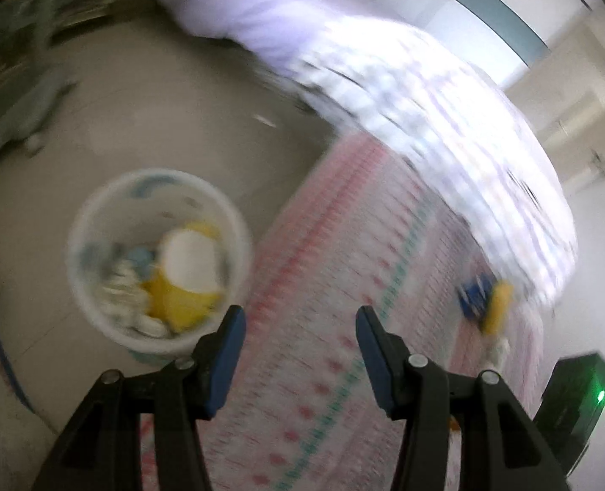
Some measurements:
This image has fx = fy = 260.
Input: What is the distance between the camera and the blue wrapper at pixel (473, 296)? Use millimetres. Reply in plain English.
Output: The blue wrapper at pixel (473, 296) has a depth from the camera of 340 millimetres.
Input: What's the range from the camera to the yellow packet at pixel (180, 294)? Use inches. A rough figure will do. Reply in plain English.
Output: The estimated depth of the yellow packet at pixel (180, 294) from the camera is 9 inches.
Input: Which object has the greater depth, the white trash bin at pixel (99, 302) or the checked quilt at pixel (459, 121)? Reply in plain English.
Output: Between the white trash bin at pixel (99, 302) and the checked quilt at pixel (459, 121), the more distant from the lens is the checked quilt.
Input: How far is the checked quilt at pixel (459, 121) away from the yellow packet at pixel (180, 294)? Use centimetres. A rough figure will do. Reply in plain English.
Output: Taking depth into account, the checked quilt at pixel (459, 121) and the yellow packet at pixel (180, 294) are 50 centimetres apart.
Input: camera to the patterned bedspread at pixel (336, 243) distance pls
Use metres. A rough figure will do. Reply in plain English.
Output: The patterned bedspread at pixel (336, 243) has a depth from the camera of 0.29 metres.
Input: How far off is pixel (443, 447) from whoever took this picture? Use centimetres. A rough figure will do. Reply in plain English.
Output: Pixel (443, 447) appears at a camera distance of 4 centimetres.
